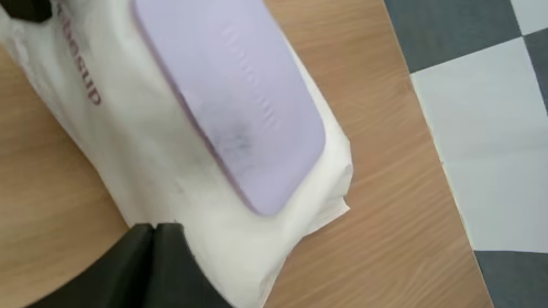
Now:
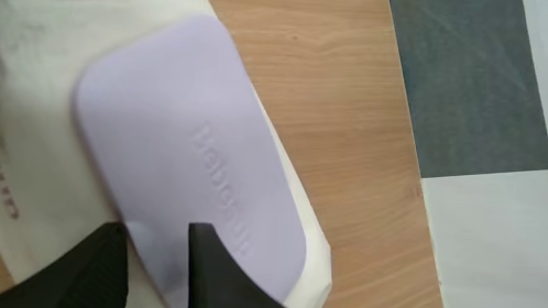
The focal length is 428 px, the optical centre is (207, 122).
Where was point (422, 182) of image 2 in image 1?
[411, 76]
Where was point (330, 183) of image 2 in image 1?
[326, 91]
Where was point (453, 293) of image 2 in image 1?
[455, 168]
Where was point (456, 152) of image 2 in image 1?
[436, 42]
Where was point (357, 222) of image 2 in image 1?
[357, 122]
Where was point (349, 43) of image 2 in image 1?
out of view
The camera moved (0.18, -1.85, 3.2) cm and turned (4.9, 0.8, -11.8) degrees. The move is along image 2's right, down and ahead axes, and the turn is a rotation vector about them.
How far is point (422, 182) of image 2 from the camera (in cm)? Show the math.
Match in image 1: (411, 76)
Lens distortion: small
Corrected for the turn = (411, 76) rotated by (-4.9, -0.8, 11.8) degrees = (405, 154)
Parallax in y = 154 - 182 = -28 px
Pixels from centre = 154 - 122 = 32 px
Depth = (focal length * move down - pixels from centre * move ahead) / parallax = (428 * (-1.85) - 32 * 3.2) / (-28) = (-791.8 - 102.4) / (-28) = -894.2 / (-28) = 31.9 cm
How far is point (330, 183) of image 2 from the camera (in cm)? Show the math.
Match in image 1: (326, 91)
Lens distortion: small
Corrected for the turn = (326, 91) rotated by (-4.9, -0.8, 11.8) degrees = (320, 152)
Parallax in y = 152 - 183 = -31 px
Pixels from centre = 152 - 122 = 30 px
Depth = (focal length * move down - pixels from centre * move ahead) / parallax = (428 * (-1.85) - 30 * 3.2) / (-31) = (-791.8 - 96) / (-31) = -887.8 / (-31) = 28.6 cm
